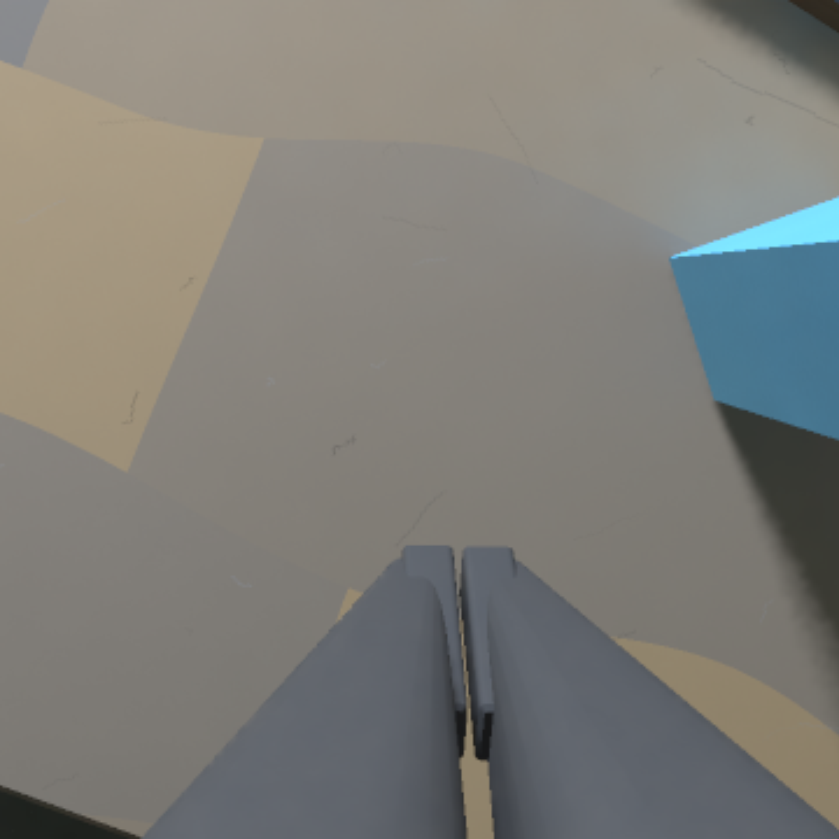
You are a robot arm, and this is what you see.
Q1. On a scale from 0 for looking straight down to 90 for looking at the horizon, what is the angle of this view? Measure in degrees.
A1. 7 degrees

